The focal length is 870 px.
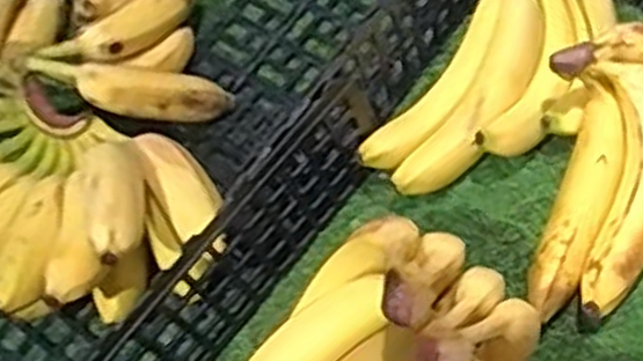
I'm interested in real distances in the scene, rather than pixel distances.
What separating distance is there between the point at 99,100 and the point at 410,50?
0.781 feet

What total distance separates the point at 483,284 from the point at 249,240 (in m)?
0.18

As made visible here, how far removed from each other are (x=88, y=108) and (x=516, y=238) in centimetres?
33.6

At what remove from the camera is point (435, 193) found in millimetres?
685

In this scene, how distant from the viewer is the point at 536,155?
67.6 centimetres

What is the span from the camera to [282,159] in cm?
61.0

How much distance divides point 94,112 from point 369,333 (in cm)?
27.7

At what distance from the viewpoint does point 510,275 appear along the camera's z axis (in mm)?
645

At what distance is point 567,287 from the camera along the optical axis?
1.941 ft

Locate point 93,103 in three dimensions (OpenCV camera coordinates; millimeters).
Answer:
(-165, -55, 700)

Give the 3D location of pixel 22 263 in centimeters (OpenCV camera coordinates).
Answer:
(-19.8, 5.8, 63.4)

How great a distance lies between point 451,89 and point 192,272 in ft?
0.79

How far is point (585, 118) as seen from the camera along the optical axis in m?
0.63

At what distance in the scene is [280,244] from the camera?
0.66m

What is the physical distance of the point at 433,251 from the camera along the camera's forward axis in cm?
55.3

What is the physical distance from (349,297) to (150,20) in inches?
12.01

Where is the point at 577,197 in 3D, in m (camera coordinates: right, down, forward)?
(0.186, 0.011, 0.614)

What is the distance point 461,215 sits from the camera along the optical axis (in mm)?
677
